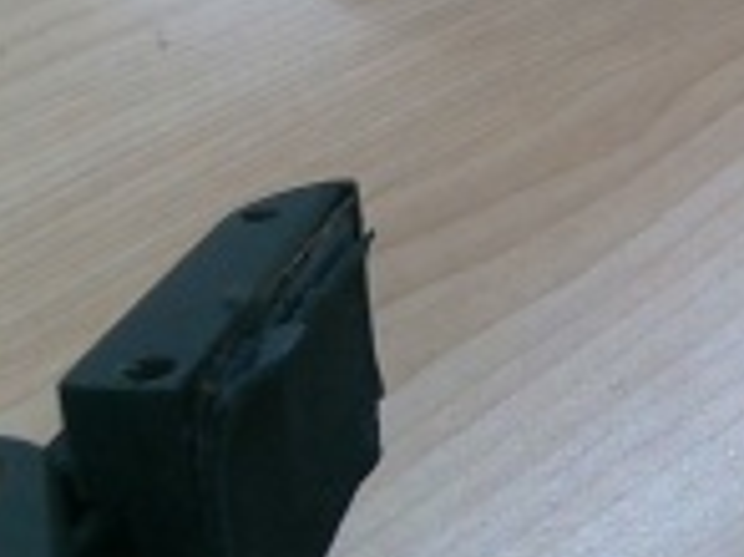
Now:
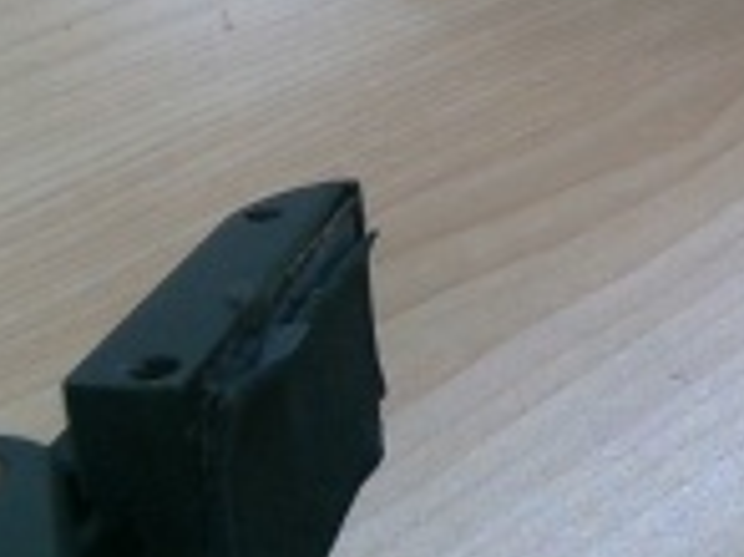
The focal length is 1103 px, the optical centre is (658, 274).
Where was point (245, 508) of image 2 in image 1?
on the gripper
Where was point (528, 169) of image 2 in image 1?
[466, 179]
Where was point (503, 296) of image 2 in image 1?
[439, 311]
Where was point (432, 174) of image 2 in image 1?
[368, 188]
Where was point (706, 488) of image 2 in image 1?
[643, 503]
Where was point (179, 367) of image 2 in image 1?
on the gripper
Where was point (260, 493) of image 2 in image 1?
on the gripper
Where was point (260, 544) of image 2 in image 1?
on the gripper
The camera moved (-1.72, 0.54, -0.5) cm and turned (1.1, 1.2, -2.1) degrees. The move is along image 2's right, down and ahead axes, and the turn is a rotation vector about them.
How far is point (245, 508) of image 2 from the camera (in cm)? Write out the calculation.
Same point in image 1: it moves with the camera, so can't triangulate
Estimated depth: about 7.8 cm
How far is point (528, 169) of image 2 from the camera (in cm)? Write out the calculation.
Same point in image 1: (466, 179)
Lens distortion: small
Corrected for the turn = (466, 179) rotated by (-1.1, -1.2, 2.1) degrees = (446, 193)
Shift in x = 446 - 528 = -82 px
Pixels from centre = 446 - 658 = -212 px
Depth = (focal length * move right - pixels from centre * move ahead) / shift = (1103 * (-1.72) - (-212) * (-0.5)) / (-82) = (-1897.16 - 106) / (-82) = -2003.16 / (-82) = 24.4 cm
